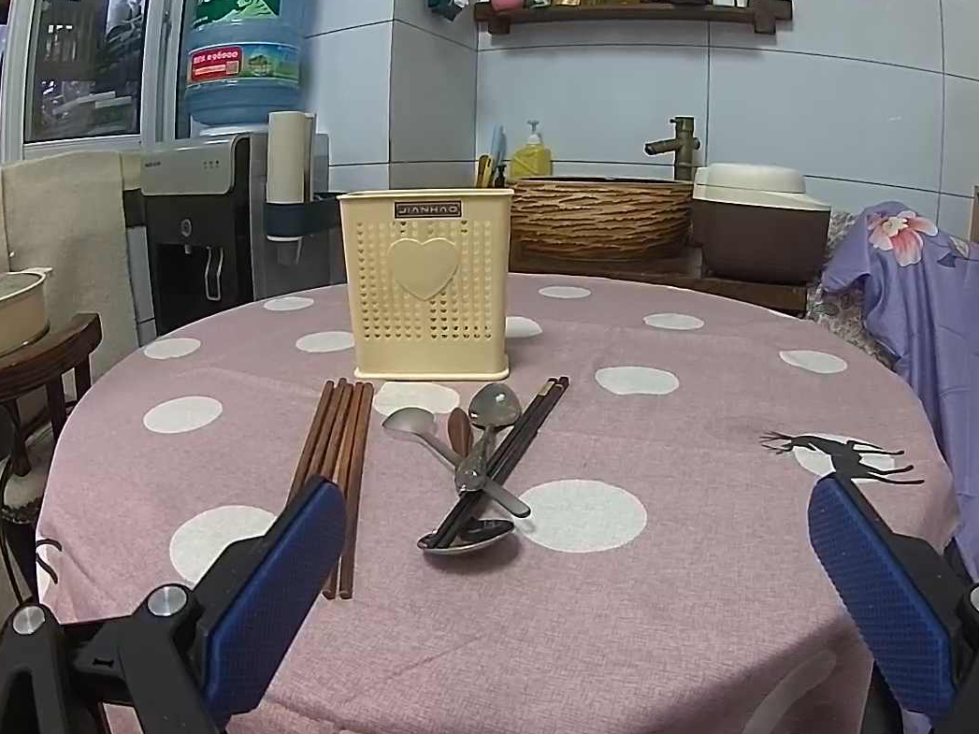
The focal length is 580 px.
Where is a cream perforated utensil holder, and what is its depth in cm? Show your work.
Position in the image: (425, 253)
Edge pixels: (349, 284), (506, 284)
Size in pixels = 506 − 349 = 157 px
True size ≈ 13.0 cm
Depth = focal length × true size / size in pixels = 580 × 13.0 / 157 = 48.0 cm
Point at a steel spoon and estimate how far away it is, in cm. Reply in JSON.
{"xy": [410, 422], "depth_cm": 37.5}
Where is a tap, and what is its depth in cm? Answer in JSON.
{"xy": [680, 143], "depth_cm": 122.6}
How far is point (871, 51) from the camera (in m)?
1.14
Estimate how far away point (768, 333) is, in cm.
62.8
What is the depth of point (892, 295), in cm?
79.4
